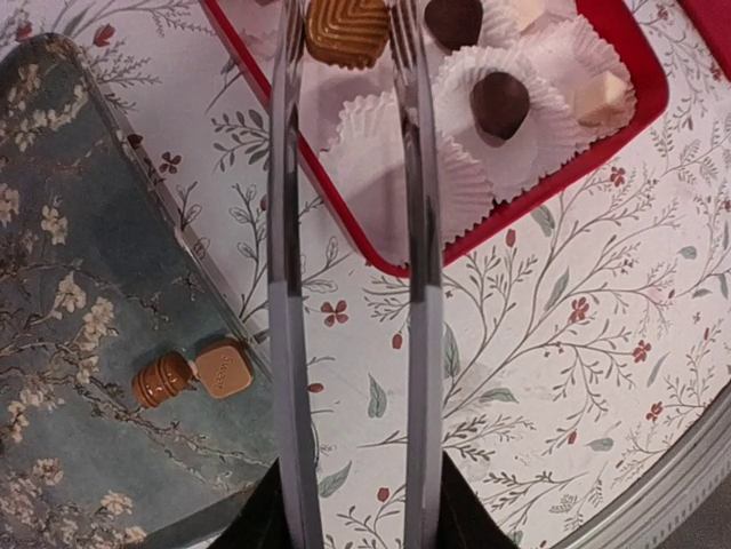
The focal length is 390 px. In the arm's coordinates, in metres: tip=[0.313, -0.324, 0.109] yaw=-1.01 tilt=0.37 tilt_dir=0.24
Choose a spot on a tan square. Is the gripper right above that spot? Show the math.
Tan square: pixel (224, 371)
Where the gripper would land: (339, 350)
Gap right in the image ~ -0.057 m
Gap up in the image ~ -0.006 m
Image right, in the arm's axes = (cos(yaw), sin(yaw)) = (cos(-1.01), sin(-1.01)) = (0.532, -0.847)
Image up, in the arm's axes = (-sin(yaw), cos(yaw)) = (0.847, 0.532)
Move = gap right * image right + gap up * image up = -0.057 * (0.532, -0.847) + (-0.006) * (0.847, 0.532) = (-0.035, 0.045) m
Goal = tip + move = (0.313, -0.324) + (-0.035, 0.045) = (0.278, -0.279) m
Length of the move = sqrt((-0.035)**2 + 0.045**2) = 0.057 m
Lined up (within 0.02 m)? 0.057 >= 0.02, so no
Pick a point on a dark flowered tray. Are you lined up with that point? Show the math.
Dark flowered tray: pixel (103, 292)
Where the gripper would land: (339, 350)
Gap right in the image ~ -0.125 m
Gap up in the image ~ 0.032 m
Image right, in the arm's axes = (cos(yaw), sin(yaw)) = (cos(-1.01), sin(-1.01)) = (0.532, -0.847)
Image up, in the arm's axes = (-sin(yaw), cos(yaw)) = (0.847, 0.532)
Move = gap right * image right + gap up * image up = -0.125 * (0.532, -0.847) + 0.032 * (0.847, 0.532) = (-0.039, 0.123) m
Goal = tip + move = (0.313, -0.324) + (-0.039, 0.123) = (0.274, -0.201) m
Length of the move = sqrt((-0.039)**2 + 0.123**2) = 0.129 m
Lined up (within 0.02 m)? 0.129 >= 0.02, so no
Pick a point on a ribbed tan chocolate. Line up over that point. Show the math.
Ribbed tan chocolate: pixel (155, 383)
Where the gripper would land: (339, 350)
Gap right in the image ~ -0.092 m
Gap up in the image ~ -0.012 m
Image right, in the arm's axes = (cos(yaw), sin(yaw)) = (cos(-1.01), sin(-1.01)) = (0.532, -0.847)
Image up, in the arm's axes = (-sin(yaw), cos(yaw)) = (0.847, 0.532)
Move = gap right * image right + gap up * image up = -0.092 * (0.532, -0.847) + (-0.012) * (0.847, 0.532) = (-0.059, 0.072) m
Goal = tip + move = (0.313, -0.324) + (-0.059, 0.072) = (0.254, -0.252) m
Length of the move = sqrt((-0.059)**2 + 0.072**2) = 0.093 m
Lined up before moving (within 0.02 m)? 0.093 >= 0.02, so no
